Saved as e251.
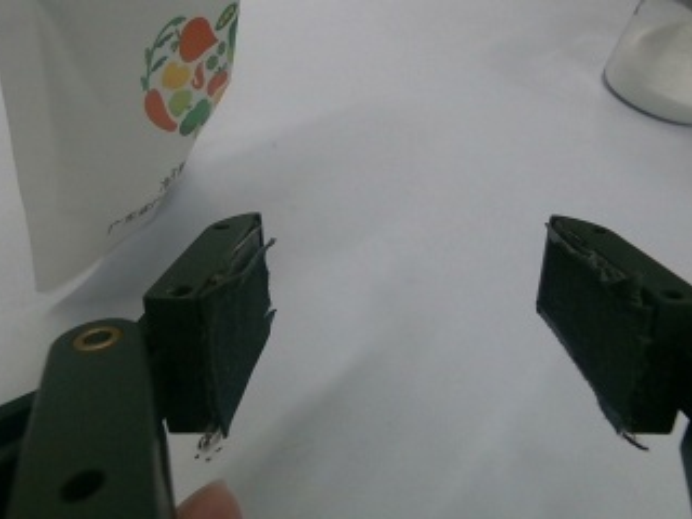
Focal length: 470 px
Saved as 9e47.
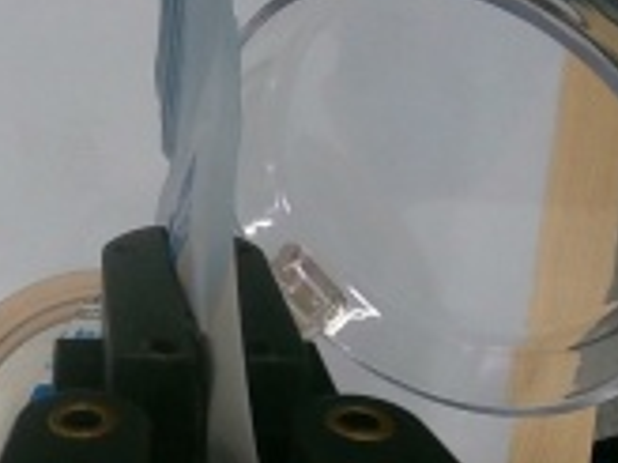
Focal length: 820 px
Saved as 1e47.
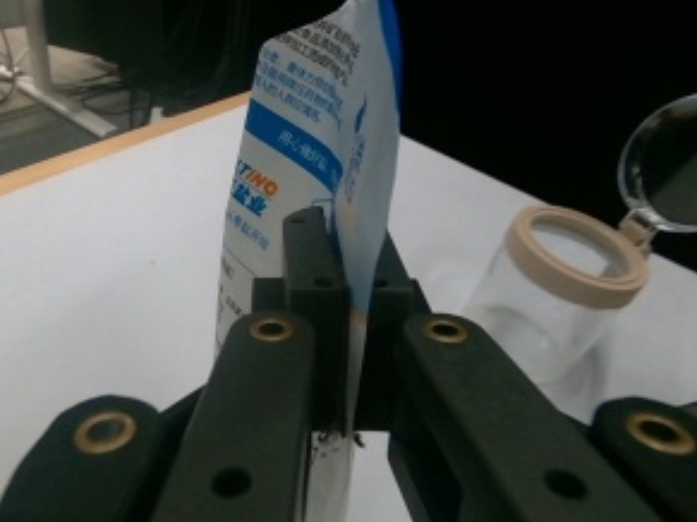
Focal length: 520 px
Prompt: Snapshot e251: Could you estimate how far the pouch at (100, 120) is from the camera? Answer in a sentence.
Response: Seen from the camera, the pouch at (100, 120) lies at a depth of 0.123 m.

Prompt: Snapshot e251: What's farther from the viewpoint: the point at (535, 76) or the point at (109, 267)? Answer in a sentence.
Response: Of the point at (535, 76) and the point at (109, 267), the one farther from the camera is the point at (535, 76).

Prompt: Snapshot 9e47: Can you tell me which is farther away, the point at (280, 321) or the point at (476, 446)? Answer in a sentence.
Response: Of the point at (280, 321) and the point at (476, 446), the more remote from the camera is the point at (476, 446).

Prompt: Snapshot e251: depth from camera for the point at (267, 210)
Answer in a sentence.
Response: The depth of the point at (267, 210) is 0.193 m.

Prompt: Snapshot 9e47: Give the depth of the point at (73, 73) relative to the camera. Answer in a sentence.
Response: From the lens, the point at (73, 73) is about 0.280 m away.

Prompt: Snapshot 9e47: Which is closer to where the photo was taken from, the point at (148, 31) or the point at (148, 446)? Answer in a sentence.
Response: Between the point at (148, 31) and the point at (148, 446), the one more in the foreground is the point at (148, 446).

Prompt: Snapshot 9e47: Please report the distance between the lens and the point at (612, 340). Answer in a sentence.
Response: The camera is separated from the point at (612, 340) by 0.137 m.

